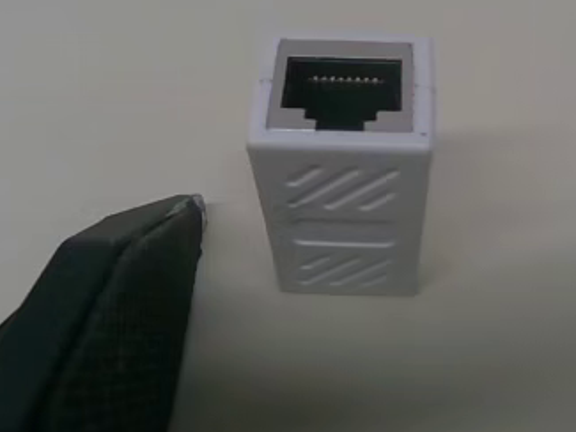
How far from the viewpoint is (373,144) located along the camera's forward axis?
0.077 m

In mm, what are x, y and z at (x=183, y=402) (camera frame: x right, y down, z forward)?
(-13, 24, 94)

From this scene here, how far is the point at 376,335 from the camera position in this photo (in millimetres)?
97

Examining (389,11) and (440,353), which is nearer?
(440,353)

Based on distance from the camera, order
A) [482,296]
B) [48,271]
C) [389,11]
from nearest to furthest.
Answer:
[48,271], [482,296], [389,11]

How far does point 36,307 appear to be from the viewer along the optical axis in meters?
0.069

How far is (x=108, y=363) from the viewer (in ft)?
0.231

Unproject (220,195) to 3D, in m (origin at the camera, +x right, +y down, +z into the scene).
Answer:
(-0.010, -0.003, 0.109)

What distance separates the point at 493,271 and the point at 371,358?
2.2 centimetres

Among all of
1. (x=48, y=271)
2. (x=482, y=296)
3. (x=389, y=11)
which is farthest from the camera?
(x=389, y=11)

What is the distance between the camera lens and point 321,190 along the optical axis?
0.273 feet

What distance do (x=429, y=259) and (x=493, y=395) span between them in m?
0.021

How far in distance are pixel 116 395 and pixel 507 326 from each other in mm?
53

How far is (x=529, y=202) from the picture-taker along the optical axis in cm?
10.4

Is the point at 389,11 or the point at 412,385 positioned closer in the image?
the point at 412,385

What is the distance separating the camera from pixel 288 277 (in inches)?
3.80

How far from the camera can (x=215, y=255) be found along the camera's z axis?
104 mm

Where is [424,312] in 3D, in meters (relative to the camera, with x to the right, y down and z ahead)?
(0.019, 0.014, 0.098)

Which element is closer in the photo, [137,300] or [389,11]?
[137,300]

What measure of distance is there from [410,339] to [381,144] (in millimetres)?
32

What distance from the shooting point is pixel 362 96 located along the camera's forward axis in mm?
84

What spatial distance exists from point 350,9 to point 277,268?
0.198ft
